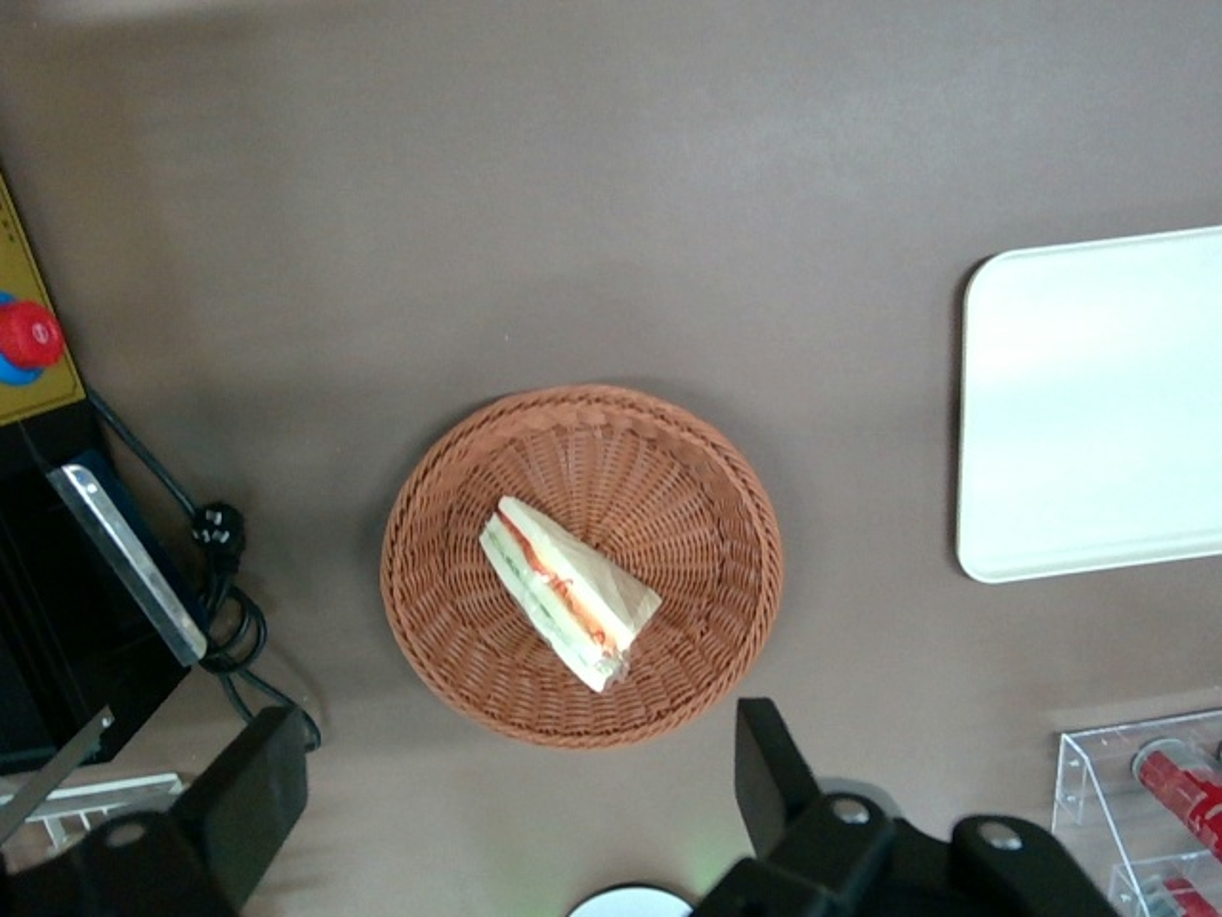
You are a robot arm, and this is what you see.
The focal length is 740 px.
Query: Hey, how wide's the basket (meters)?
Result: 0.290 meters
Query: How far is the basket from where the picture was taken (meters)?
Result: 0.575 meters
